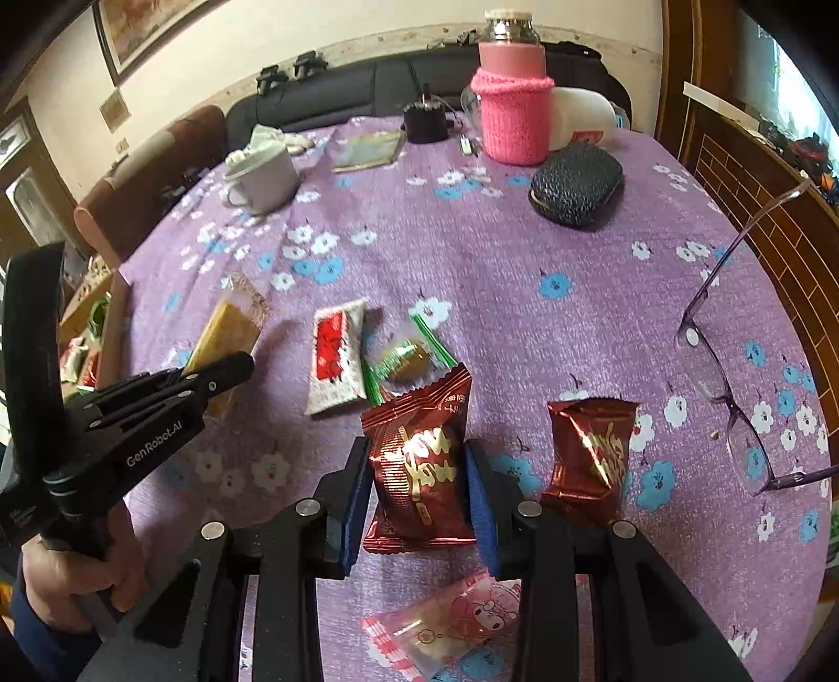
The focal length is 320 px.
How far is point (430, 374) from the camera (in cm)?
17.3
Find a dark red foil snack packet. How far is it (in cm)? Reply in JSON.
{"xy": [415, 434], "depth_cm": 10.5}
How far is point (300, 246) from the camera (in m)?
0.26
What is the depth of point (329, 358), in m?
0.18
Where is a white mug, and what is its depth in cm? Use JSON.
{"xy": [263, 181], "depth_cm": 28.9}
